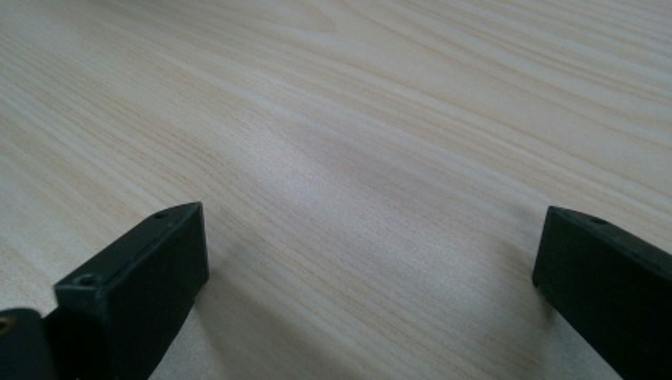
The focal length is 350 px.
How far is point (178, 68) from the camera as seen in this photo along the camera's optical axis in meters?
0.136

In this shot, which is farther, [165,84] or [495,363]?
[165,84]

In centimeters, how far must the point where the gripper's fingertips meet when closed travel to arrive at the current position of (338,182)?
1.2

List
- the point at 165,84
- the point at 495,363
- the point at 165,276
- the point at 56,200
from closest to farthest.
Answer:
1. the point at 165,276
2. the point at 495,363
3. the point at 56,200
4. the point at 165,84

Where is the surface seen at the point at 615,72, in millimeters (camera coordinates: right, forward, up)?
(110, 135, 47)

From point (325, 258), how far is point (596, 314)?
0.064m

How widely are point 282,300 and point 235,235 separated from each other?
2.5 cm

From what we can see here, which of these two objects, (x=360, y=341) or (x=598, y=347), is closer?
(x=598, y=347)

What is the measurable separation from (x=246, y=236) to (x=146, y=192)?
3.7 centimetres

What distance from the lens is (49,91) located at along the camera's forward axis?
0.431 feet

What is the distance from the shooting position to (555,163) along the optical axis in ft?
0.380

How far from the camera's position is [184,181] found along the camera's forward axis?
0.113 metres

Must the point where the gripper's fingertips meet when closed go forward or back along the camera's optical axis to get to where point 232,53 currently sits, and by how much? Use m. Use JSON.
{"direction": "forward", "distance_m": 0.028}

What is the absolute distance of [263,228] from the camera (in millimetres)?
105

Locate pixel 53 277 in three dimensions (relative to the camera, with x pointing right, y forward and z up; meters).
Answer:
(-0.082, 0.099, -0.025)

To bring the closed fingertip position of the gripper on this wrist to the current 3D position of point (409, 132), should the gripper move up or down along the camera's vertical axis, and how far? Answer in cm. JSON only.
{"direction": "up", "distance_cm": 2.7}

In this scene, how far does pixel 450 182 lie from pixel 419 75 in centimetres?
4.8

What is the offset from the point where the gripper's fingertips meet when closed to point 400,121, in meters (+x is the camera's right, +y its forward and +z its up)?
(0.014, 0.012, 0.031)

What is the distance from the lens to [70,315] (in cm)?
4.9

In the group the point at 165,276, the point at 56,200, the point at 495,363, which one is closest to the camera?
the point at 165,276

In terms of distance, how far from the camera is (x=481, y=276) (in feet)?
0.323

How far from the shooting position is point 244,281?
98 millimetres

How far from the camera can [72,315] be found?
0.049 meters

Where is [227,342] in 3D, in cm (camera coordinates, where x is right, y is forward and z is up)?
(-2.9, 9.1, -4.1)

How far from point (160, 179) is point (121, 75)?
0.178 ft

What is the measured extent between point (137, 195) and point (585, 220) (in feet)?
0.406

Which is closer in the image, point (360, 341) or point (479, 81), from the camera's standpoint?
point (360, 341)
